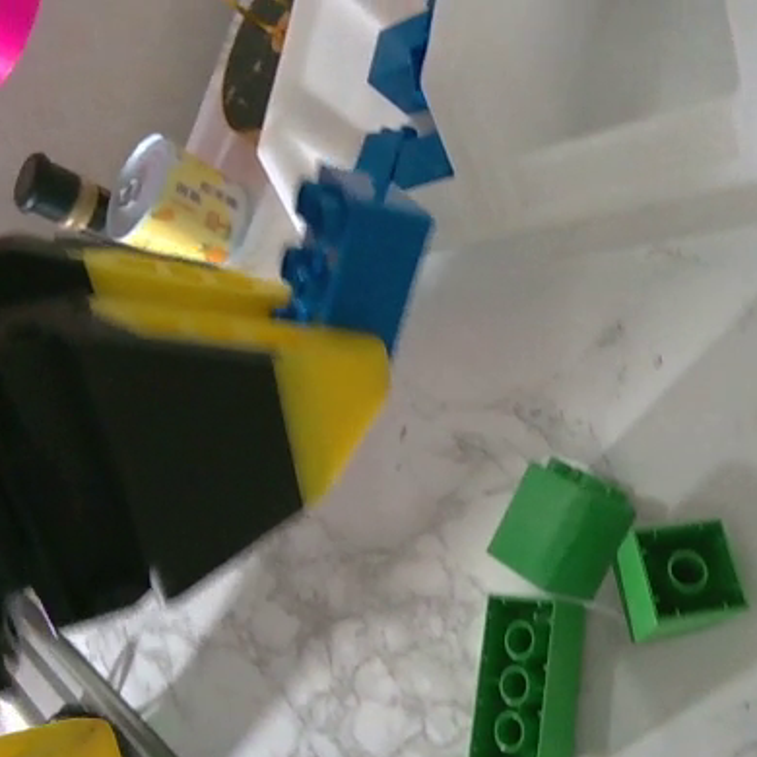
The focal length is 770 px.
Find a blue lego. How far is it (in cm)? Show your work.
Location: (352, 268)
Endpoints: (328, 326), (373, 185)
Size in the image = √((373 - 328)² + (326 - 185)²) = 148 px
Actual size ≈ 3.2 cm
Depth = focal length · actual size / size in the image = 770 · 3.2 / 148 = 16.6 cm
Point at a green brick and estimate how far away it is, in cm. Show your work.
Location: (676, 571)
Endpoints: (619, 592), (732, 564)
Size in the image = √((732 - 619)² + (592 - 564)²) = 116 px
Actual size ≈ 3.8 cm
Depth = focal length · actual size / size in the image = 770 · 3.8 / 116 = 25.2 cm
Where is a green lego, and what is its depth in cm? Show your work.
Location: (534, 637)
Endpoints: (478, 685), (577, 695)
Size in the image = √((577 - 478)² + (695 - 685)²) = 100 px
Actual size ≈ 3.6 cm
Depth = focal length · actual size / size in the image = 770 · 3.6 / 100 = 27.7 cm
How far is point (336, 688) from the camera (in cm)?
35.9
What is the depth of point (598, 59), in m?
0.347
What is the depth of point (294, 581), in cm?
39.7
